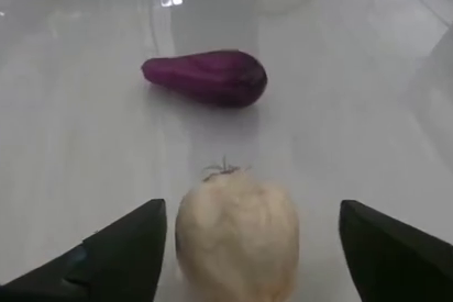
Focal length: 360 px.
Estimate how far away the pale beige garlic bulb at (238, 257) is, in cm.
9.3
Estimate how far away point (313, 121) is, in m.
0.158
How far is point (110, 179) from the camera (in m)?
0.135
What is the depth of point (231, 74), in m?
0.149
